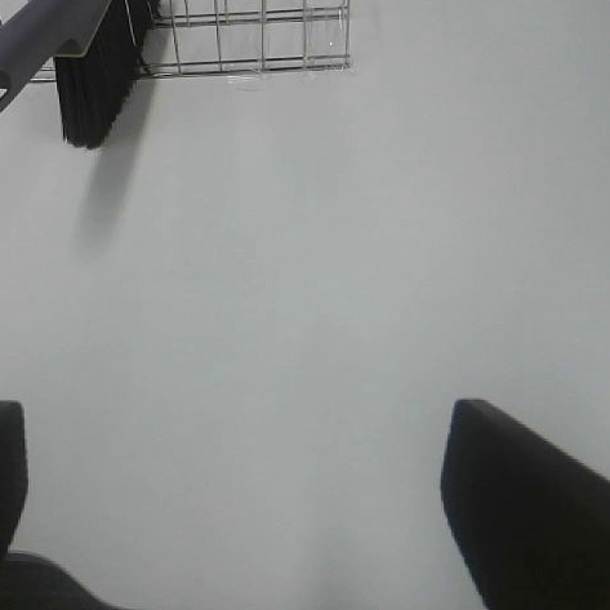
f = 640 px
**Align with the brush handle: left or right?**
left

**How far ahead of the fingertips, along the approach axis, is the brush handle? (Unit: centimeters) Number only.**
35.1

**Up or down, going by the wrist camera, to point the end effector at the brush handle?**
up

